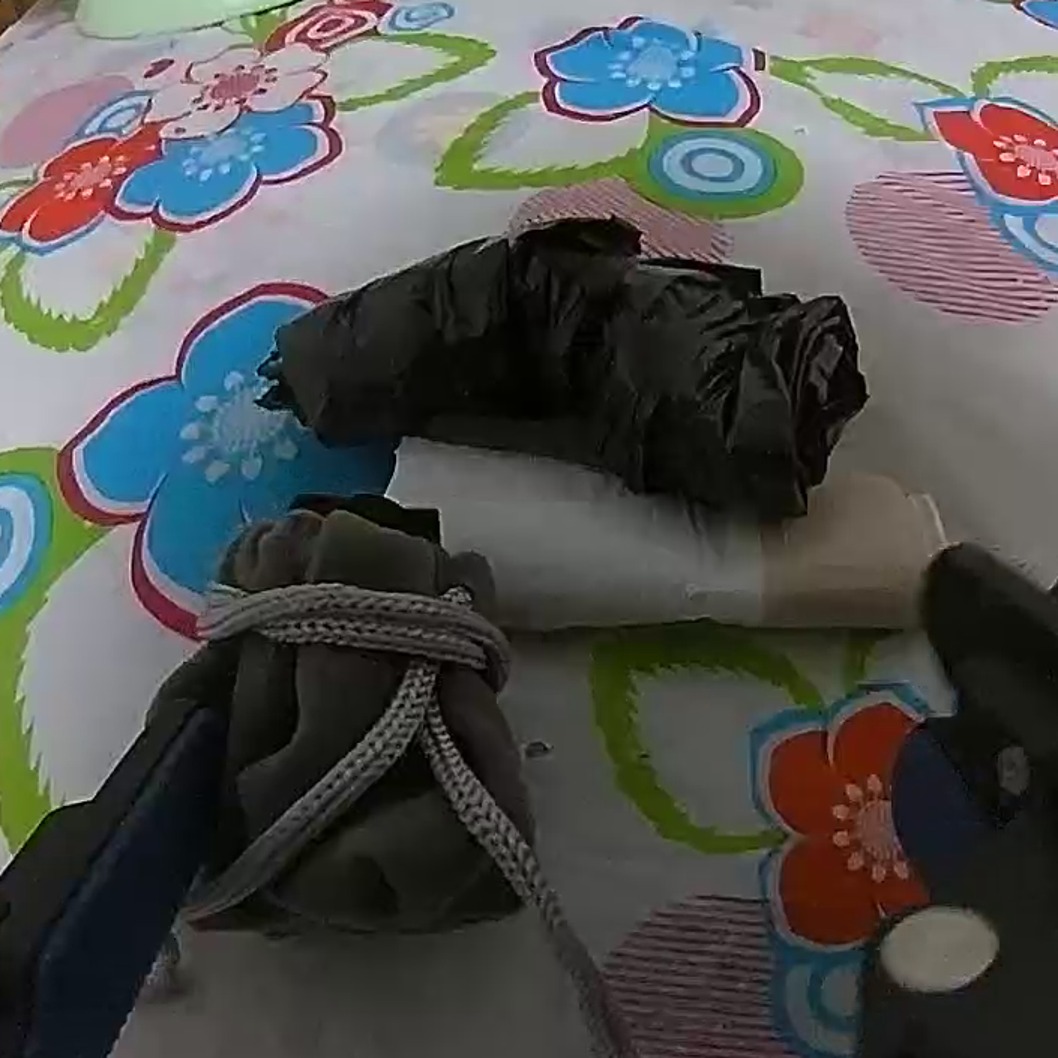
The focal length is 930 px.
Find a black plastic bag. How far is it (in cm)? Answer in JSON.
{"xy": [697, 384], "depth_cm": 13.6}
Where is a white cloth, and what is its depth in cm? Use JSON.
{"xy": [572, 548], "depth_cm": 14.3}
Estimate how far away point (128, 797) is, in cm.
8.5
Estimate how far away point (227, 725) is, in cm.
10.3
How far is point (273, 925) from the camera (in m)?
0.103
